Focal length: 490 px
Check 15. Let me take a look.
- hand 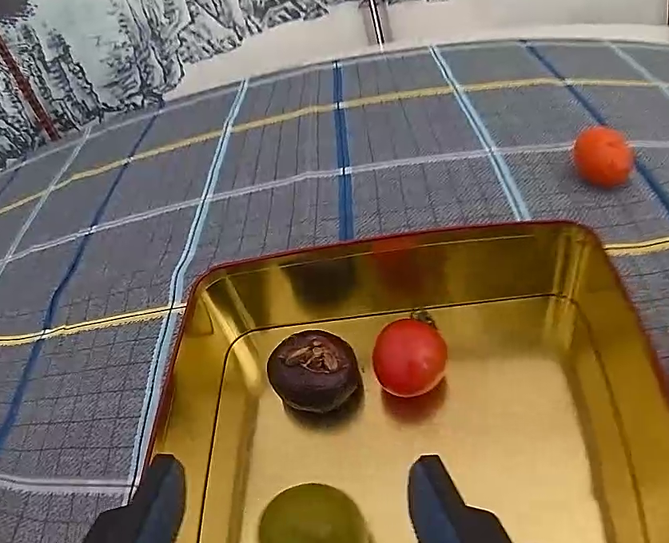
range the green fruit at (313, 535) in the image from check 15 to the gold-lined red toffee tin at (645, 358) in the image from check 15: 127 millimetres.
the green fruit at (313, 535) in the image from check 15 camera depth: 135 millimetres.
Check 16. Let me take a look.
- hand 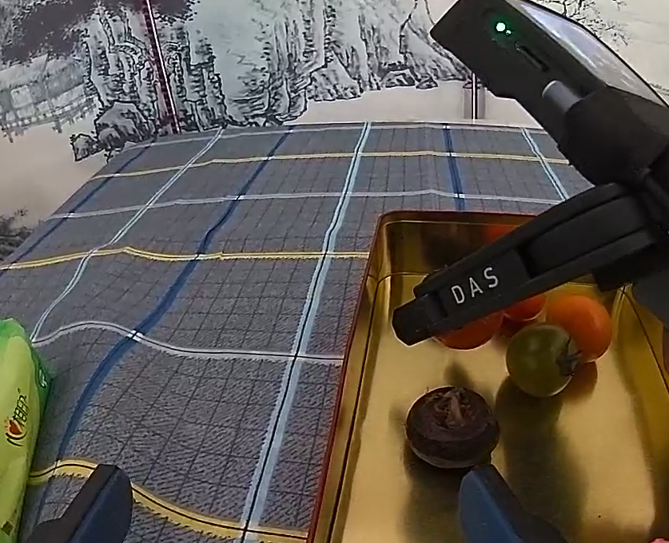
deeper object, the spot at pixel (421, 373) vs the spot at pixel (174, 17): The spot at pixel (174, 17).
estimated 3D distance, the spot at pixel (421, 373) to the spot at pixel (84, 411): 177 millimetres.
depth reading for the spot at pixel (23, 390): 216 millimetres.
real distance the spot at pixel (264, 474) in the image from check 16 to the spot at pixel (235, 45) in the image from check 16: 681 millimetres.
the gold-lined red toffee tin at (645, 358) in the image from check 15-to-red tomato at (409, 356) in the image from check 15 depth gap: 43 millimetres.
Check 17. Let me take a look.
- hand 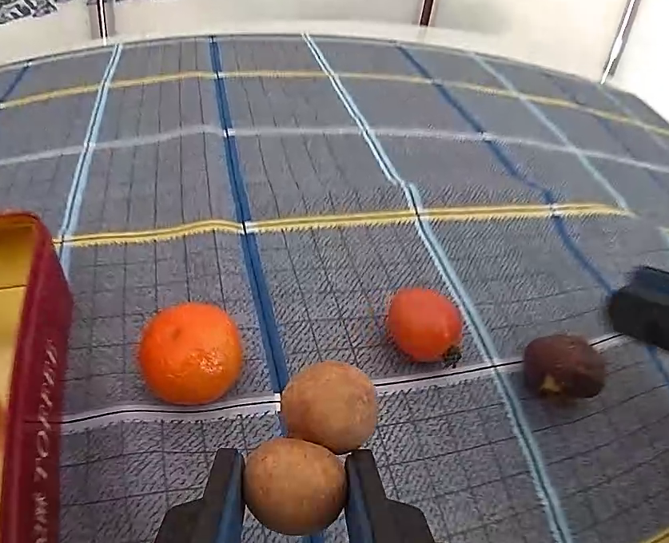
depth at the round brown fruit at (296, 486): 99 millimetres.
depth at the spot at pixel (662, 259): 320 millimetres.
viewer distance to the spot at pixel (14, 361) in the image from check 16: 221 millimetres.
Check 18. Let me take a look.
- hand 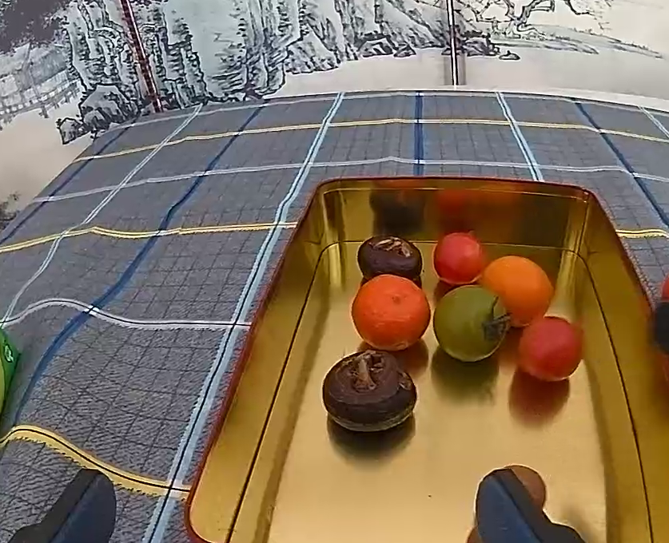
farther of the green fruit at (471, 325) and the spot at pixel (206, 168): The spot at pixel (206, 168).
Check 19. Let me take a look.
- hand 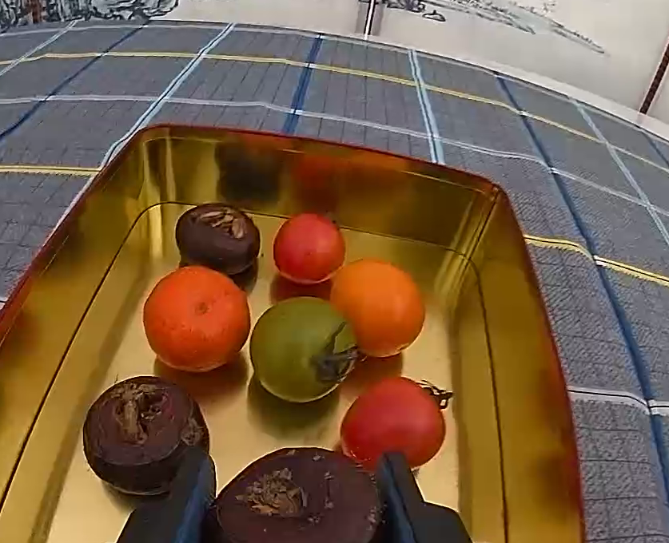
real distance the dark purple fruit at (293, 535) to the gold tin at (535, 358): 113 millimetres.
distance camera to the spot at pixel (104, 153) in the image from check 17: 311 millimetres.
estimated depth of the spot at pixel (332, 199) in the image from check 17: 298 millimetres.
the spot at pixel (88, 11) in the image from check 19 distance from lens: 586 millimetres.
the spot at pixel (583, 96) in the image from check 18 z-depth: 589 millimetres.
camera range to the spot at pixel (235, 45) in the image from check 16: 705 millimetres.
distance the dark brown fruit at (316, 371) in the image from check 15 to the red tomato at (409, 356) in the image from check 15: 39 millimetres.
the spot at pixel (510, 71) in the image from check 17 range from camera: 550 millimetres.
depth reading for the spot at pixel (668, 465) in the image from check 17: 196 millimetres.
